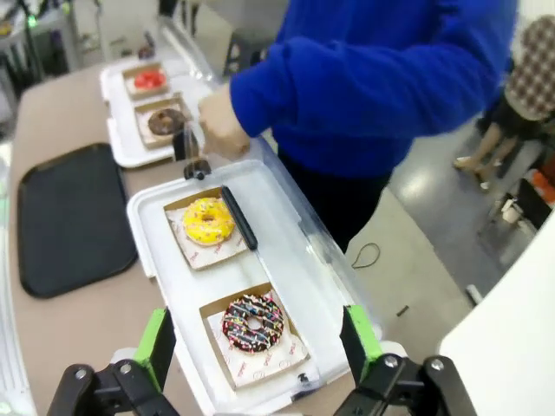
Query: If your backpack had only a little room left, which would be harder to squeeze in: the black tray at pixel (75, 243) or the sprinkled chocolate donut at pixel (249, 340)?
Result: The black tray
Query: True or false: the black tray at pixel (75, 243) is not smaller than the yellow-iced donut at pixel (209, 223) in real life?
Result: True
